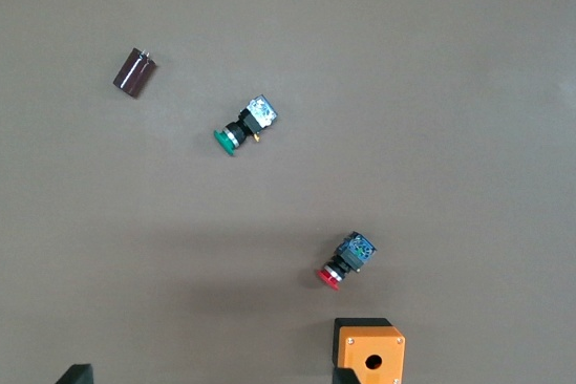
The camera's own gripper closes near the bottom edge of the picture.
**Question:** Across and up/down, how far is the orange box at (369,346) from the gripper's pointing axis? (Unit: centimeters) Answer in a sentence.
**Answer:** Shift 17.9 cm right and 13.5 cm down.

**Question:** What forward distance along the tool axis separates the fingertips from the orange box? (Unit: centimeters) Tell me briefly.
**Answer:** Roughly 34.6 cm ahead of the tips.

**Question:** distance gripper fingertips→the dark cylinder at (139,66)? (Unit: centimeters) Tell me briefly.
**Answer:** Roughly 43.2 cm.

